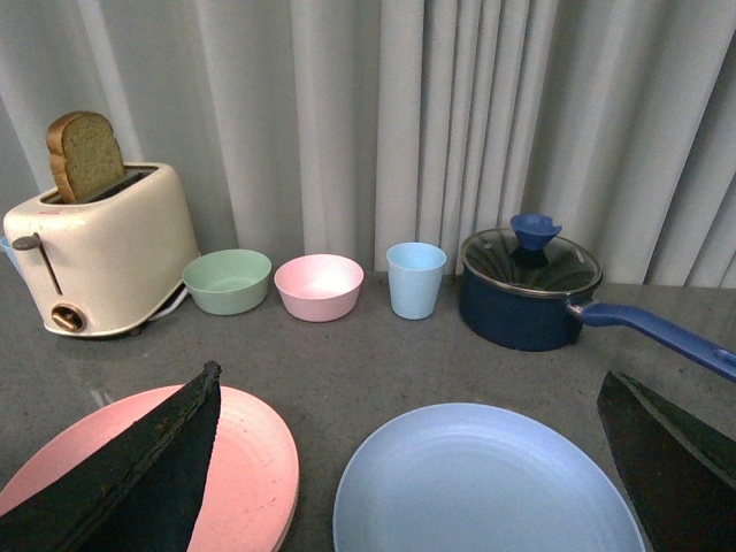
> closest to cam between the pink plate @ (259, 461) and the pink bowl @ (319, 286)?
the pink plate
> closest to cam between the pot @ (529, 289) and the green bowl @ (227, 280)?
the pot
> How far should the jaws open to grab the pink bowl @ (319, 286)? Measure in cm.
around 11.2 cm
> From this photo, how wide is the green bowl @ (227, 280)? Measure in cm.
around 10.9 cm
